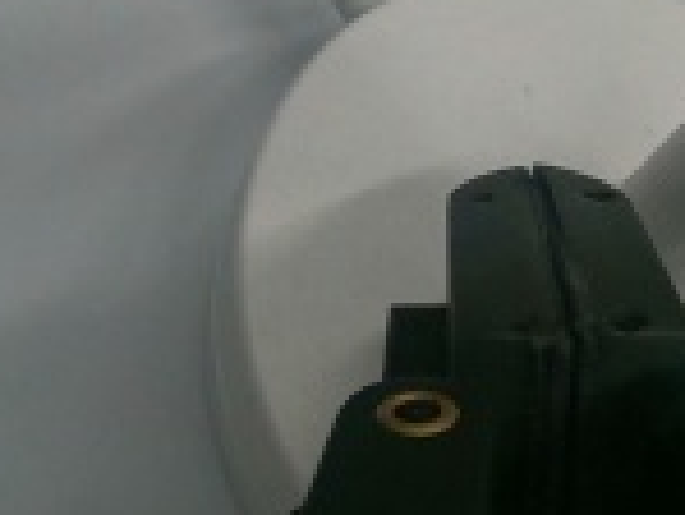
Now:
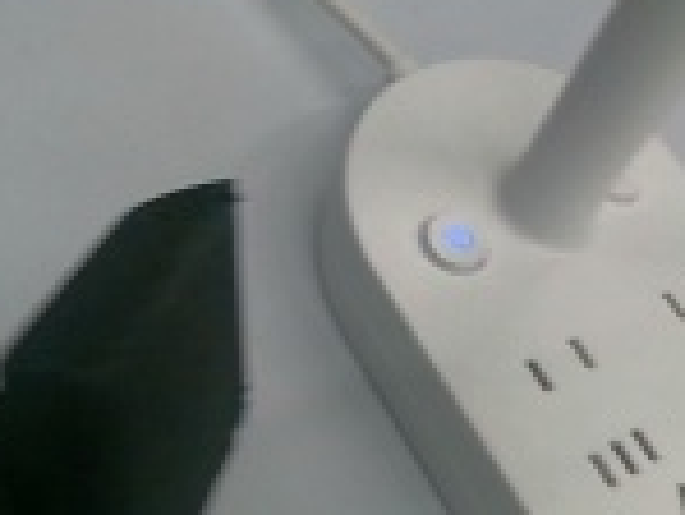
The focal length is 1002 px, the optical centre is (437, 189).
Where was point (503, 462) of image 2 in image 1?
out of view
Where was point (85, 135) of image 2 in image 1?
out of view
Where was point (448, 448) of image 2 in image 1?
out of view
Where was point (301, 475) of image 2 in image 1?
out of view
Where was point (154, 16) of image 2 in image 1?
out of view
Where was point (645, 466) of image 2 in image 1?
out of view
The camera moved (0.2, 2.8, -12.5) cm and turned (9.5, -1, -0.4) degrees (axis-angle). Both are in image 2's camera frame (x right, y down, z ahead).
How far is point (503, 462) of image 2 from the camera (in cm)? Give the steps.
Match in image 1: out of view, so can't triangulate
Depth: about 20.4 cm
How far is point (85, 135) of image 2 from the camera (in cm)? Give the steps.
Match in image 1: out of view, so can't triangulate
Depth: about 25.6 cm
